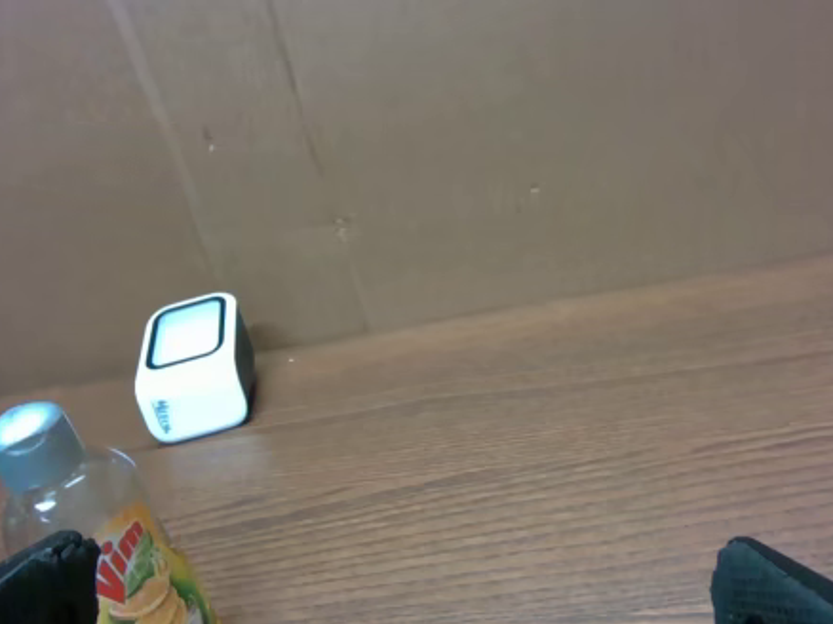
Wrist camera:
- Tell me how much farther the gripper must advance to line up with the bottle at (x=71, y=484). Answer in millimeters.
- 135 mm forward.
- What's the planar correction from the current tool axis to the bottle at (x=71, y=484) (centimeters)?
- The gripper should go 14.6 cm left and 9.0 cm down.
